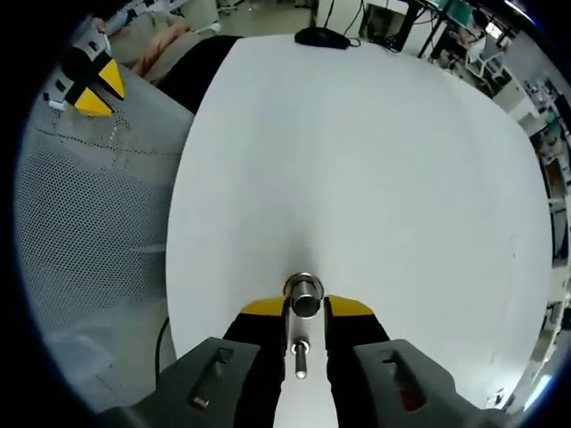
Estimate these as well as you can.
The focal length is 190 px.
[request] Please estimate how far point <425, 261> lies from point <344, 241>. (Unit: millimetres) Return JSON.
[reply] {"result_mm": 107}
[request] How much is the distance from point <277, 98> to point <446, 226>, in millimetres? Return JSON.
[reply] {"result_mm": 289}
[request] Does point <212, 84> appear closer to the camera than point <344, 241> in this picture? Return JSON.
[reply] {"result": false}
